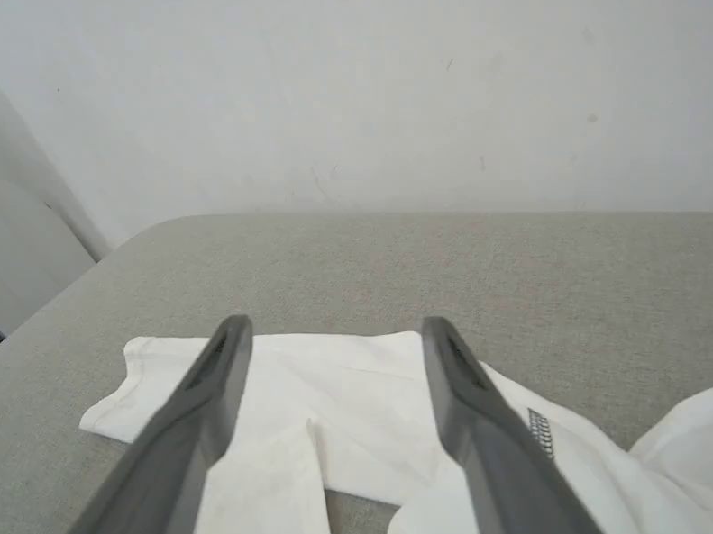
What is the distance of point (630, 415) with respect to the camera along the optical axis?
0.243 metres

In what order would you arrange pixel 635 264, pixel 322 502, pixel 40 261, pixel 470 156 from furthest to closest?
pixel 40 261 → pixel 470 156 → pixel 635 264 → pixel 322 502

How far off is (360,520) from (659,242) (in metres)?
0.310

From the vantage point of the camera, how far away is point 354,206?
71.4 cm

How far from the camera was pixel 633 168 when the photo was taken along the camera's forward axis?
510mm

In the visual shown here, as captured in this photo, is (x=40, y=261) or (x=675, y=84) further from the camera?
(x=40, y=261)

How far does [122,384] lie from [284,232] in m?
0.247

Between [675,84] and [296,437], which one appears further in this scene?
[675,84]

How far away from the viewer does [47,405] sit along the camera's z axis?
38.5cm

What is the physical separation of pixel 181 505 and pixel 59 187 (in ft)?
4.052

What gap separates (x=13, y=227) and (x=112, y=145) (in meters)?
0.334

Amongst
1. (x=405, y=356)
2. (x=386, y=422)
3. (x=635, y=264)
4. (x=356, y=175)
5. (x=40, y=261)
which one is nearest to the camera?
(x=386, y=422)

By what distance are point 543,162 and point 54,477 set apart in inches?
23.01

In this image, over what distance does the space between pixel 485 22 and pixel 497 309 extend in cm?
32.6

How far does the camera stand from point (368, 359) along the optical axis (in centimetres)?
31.1

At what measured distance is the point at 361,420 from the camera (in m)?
0.275

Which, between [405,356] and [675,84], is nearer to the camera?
[405,356]

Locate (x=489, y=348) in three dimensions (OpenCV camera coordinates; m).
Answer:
(0.089, 0.055, 0.301)

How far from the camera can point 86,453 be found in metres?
0.327

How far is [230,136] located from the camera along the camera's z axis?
28.70 inches

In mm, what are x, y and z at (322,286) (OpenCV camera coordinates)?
(-32, 19, 404)

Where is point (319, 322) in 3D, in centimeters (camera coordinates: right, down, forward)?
(-3.1, 4.6, 36.3)

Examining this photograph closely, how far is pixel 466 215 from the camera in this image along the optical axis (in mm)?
482
